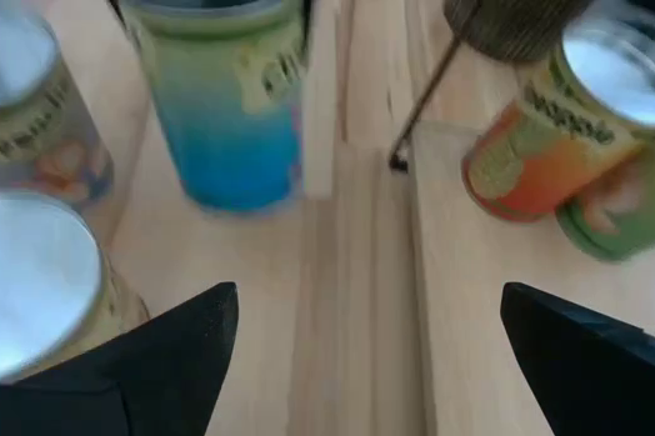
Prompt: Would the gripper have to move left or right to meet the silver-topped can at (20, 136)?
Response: Left

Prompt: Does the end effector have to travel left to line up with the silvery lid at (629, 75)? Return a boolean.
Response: False

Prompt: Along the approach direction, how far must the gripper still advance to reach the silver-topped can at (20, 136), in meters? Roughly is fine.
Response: Approx. 0.09 meters

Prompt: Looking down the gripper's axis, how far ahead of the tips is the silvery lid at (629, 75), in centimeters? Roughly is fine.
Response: Approx. 11 centimeters

